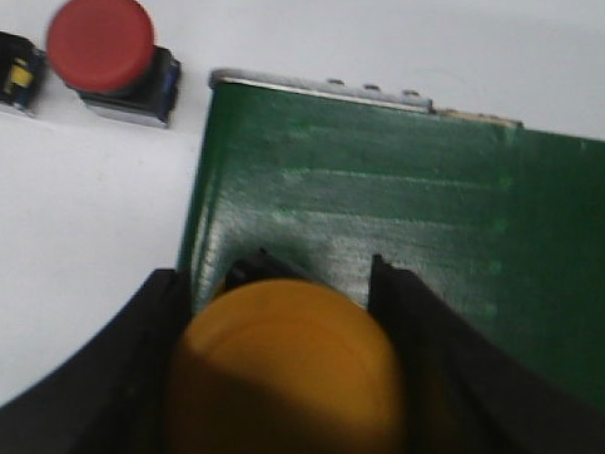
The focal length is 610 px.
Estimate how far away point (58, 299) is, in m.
0.272
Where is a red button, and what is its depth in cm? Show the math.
Position in the image: (99, 43)
Edge pixels: (48, 41), (153, 41)
Apparent size = 153 - 48 = 105 px
Physical size ~ 3.6 cm
Depth = focal length * physical size / apparent size = 610 * 3.6 / 105 = 20.9 cm
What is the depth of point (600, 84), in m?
0.292
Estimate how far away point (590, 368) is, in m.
0.204
